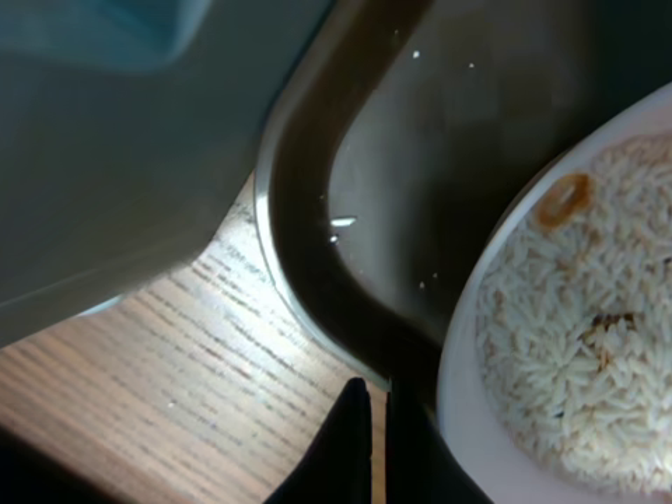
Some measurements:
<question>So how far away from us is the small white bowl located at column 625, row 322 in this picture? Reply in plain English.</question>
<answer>The camera is 4.0 in from the small white bowl located at column 625, row 322.</answer>
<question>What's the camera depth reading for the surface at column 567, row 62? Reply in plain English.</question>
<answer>Depth: 4.0 in.</answer>
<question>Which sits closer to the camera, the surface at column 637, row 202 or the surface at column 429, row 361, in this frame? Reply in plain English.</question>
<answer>The surface at column 637, row 202, it seems.</answer>
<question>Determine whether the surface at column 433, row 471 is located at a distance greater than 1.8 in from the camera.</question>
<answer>yes</answer>
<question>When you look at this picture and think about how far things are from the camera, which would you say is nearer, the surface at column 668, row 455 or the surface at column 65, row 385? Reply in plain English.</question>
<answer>Should be the surface at column 668, row 455.</answer>
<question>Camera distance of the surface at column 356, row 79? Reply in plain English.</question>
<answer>The surface at column 356, row 79 sits about 4.2 in away.</answer>
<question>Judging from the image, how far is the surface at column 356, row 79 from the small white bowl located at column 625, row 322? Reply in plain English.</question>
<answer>~3.3 in</answer>
